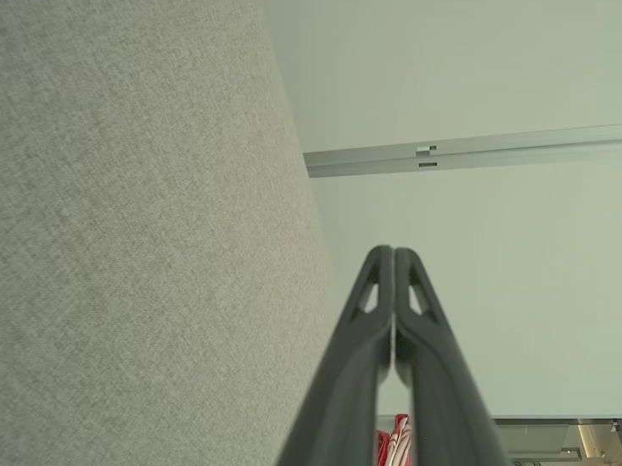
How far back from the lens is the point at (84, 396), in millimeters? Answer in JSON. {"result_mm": 165}
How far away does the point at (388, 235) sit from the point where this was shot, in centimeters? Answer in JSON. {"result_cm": 86.7}
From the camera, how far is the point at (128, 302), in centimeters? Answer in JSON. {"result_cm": 18.6}
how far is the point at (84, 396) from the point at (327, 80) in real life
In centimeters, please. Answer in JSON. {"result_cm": 61.6}
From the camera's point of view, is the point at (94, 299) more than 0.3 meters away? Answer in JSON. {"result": false}
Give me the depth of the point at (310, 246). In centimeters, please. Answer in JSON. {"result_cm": 40.1}
